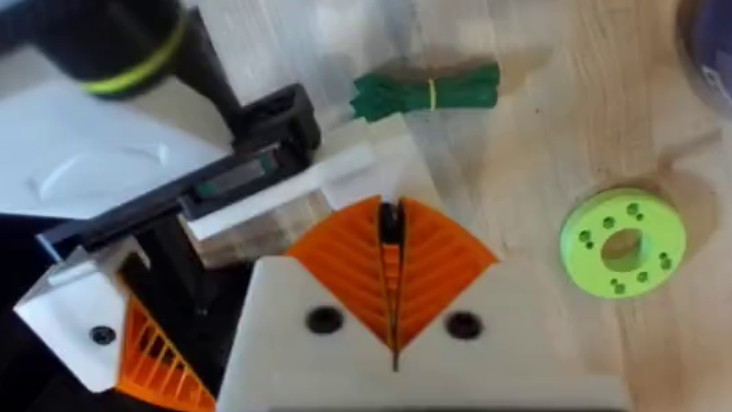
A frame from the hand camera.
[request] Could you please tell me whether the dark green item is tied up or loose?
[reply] It is tied around the middle with a thin yellow band.
[request] How far is the spot at (350, 169) from me, looking through this camera? No need to be exact. Use a full sentence.
[reply] In this image, the depth of the spot at (350, 169) is roughly 18 cm.
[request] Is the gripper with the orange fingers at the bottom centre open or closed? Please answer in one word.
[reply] Closed
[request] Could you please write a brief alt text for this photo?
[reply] Orange-fingered gripper above a wooden table with green items
